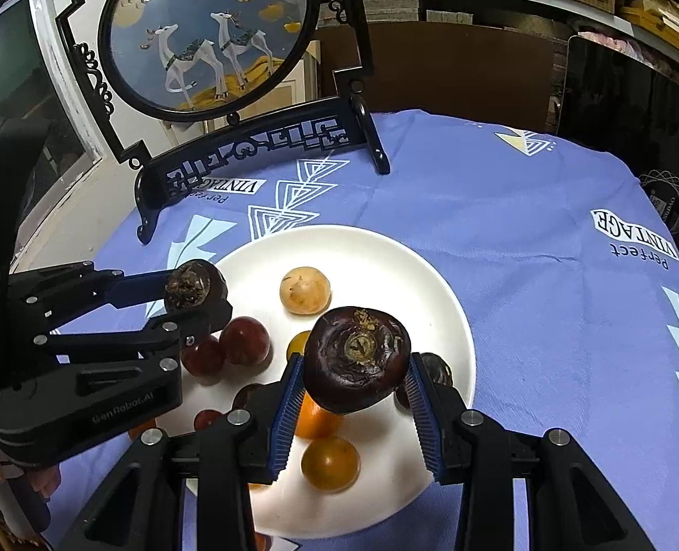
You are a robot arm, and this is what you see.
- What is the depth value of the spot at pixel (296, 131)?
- About 40.0 centimeters
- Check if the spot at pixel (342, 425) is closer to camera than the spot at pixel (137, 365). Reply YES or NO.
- NO
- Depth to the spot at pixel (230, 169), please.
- About 43.3 centimeters
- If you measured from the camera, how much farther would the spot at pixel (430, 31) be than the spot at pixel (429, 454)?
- About 63.1 centimeters
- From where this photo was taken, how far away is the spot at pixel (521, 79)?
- About 68.4 centimeters
